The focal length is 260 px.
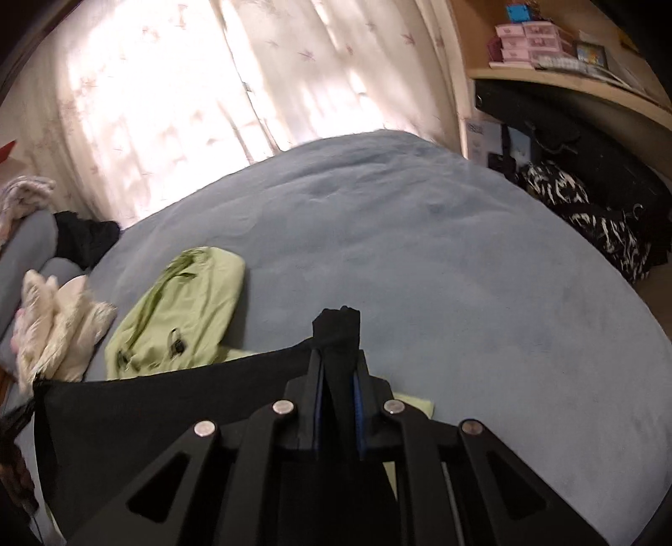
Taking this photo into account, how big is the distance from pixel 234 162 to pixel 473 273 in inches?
42.63

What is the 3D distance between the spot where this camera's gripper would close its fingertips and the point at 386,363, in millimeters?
105

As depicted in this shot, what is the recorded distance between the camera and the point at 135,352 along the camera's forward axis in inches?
11.29

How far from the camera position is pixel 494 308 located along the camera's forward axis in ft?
0.746

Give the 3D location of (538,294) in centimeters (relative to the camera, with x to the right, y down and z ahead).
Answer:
(22.0, 0.7, 21.8)

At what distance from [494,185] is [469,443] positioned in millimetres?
487

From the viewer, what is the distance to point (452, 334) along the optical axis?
22.3cm

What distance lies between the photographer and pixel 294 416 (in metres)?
0.074

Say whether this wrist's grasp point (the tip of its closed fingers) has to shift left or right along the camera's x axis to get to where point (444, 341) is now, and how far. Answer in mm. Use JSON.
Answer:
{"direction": "right", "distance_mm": 98}

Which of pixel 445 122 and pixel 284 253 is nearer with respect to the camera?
pixel 284 253

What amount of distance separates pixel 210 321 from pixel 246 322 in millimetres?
45

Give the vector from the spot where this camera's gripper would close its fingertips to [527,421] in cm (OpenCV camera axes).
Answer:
(15.0, 6.9, 1.2)

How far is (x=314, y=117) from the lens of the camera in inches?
34.69

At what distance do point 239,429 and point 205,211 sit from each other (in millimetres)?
738

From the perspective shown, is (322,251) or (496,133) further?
(496,133)

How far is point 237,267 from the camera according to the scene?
0.342 metres

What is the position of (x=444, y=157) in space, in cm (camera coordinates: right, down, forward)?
(26.1, -31.6, 52.6)

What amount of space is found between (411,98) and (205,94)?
844 mm

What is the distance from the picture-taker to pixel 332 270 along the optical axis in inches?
13.02

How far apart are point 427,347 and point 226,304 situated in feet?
0.748

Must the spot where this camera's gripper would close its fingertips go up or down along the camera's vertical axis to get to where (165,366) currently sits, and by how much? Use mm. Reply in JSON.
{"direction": "down", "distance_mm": 62}

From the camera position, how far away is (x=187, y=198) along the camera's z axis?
2.914ft

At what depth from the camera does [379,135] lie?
77.1cm

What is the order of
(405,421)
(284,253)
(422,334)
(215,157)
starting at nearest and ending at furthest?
1. (405,421)
2. (422,334)
3. (284,253)
4. (215,157)

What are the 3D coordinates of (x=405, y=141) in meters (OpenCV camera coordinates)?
(0.208, -0.449, 0.674)

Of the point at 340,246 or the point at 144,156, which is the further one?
the point at 144,156

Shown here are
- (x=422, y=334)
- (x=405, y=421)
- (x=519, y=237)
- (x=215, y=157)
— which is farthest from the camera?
(x=215, y=157)
